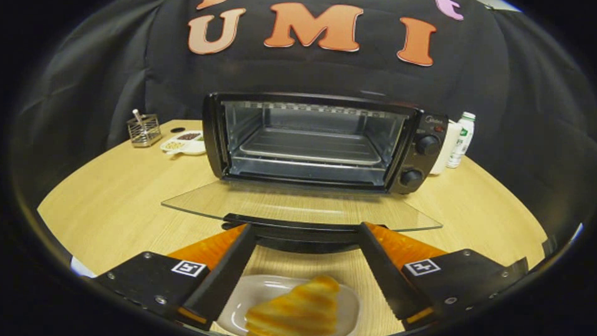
(1) So is the black toaster oven at x=323, y=140 further from the camera than 9in, would you say?
Solution: Yes.
(2) Find the real distance, not the image one, between the dark handle at x=303, y=234 and the black toaster oven at x=323, y=140. In inches, please.
Solution: 10.8in.
(3) If you measured from the camera, would the dark handle at x=303, y=234 or the point at x=352, y=189 be closer?
Solution: The dark handle at x=303, y=234.
